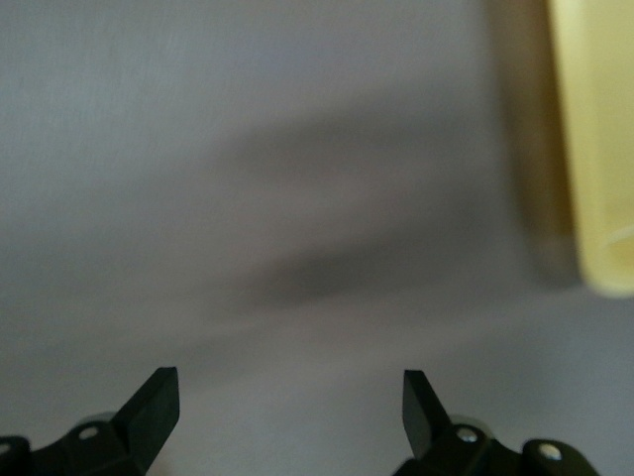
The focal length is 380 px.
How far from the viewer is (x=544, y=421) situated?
299 mm

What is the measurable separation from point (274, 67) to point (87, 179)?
0.387ft

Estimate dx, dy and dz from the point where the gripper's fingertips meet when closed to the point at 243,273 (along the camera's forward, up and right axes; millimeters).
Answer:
(70, 39, -36)

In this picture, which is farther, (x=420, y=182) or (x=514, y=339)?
(x=514, y=339)

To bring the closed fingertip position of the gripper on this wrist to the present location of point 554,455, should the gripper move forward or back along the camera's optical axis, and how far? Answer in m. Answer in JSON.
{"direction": "back", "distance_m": 0.070}

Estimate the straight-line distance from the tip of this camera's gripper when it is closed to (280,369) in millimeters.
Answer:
100

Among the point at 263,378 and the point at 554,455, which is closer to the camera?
the point at 554,455

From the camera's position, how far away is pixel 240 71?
7.79 inches

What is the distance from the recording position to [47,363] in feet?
0.786

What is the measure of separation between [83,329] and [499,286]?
268mm

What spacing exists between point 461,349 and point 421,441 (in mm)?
163

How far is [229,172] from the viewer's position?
8.41 inches

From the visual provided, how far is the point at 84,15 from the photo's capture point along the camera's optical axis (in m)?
0.183

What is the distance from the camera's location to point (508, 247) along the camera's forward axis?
24.6 cm

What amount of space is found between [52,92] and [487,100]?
9.09 inches

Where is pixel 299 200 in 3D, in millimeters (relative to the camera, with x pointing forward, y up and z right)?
(223, 22, -12)

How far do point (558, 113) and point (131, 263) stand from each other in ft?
0.868

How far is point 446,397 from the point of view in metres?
0.281

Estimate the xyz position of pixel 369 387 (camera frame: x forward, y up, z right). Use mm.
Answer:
(271, -105, 35)

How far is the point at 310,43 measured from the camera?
0.197m

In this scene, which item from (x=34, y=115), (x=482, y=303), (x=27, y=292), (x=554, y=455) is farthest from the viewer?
(x=482, y=303)

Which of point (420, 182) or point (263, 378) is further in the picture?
point (263, 378)

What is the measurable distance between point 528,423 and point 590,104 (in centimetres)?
23.6

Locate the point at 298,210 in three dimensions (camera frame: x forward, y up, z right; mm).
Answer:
(225, 17, -12)

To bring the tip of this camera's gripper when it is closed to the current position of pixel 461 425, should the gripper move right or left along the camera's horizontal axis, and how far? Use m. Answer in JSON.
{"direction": "right", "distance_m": 0.051}

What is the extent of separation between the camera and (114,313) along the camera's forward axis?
23.4 centimetres

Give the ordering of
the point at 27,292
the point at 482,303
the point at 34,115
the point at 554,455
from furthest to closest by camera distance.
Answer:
the point at 482,303
the point at 27,292
the point at 34,115
the point at 554,455
